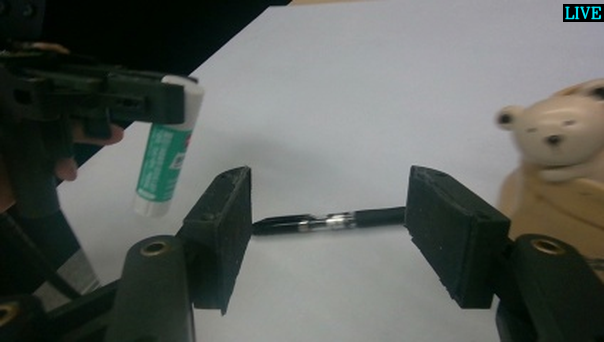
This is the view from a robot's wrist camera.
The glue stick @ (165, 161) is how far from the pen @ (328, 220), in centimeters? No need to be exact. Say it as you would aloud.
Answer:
Twelve centimetres.
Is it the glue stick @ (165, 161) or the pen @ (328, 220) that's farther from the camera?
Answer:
The pen.
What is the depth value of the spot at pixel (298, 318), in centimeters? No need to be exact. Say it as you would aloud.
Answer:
Twenty centimetres.
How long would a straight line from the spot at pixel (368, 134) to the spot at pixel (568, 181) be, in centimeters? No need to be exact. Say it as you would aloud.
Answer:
Seventeen centimetres.
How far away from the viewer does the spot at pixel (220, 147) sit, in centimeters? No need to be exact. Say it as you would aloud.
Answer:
Thirty-six centimetres.
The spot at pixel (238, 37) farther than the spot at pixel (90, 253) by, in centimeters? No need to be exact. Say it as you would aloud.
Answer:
Twenty-four centimetres.
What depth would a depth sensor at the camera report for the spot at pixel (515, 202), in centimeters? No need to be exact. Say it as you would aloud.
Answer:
Fifteen centimetres.
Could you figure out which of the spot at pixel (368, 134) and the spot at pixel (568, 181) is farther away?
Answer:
The spot at pixel (368, 134).
